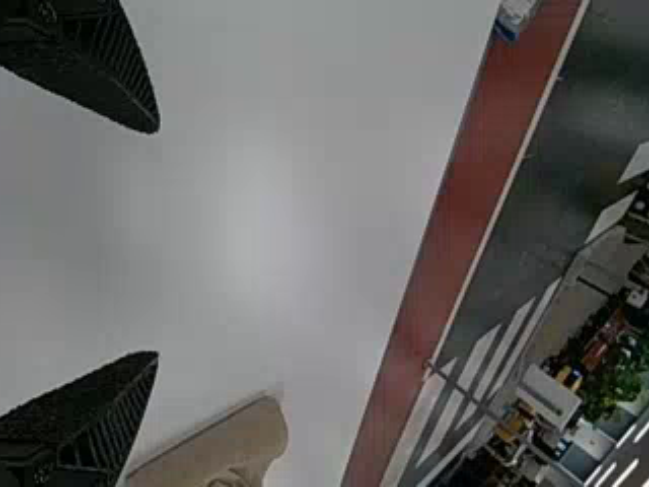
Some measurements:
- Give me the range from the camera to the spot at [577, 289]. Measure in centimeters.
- 691.8 centimeters
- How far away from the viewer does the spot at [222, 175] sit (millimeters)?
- 324 millimeters
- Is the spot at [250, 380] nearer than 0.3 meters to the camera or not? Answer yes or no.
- no
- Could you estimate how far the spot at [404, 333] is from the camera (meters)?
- 3.096 meters
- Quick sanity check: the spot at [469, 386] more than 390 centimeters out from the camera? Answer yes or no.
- yes
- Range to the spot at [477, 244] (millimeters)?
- 3176 millimeters
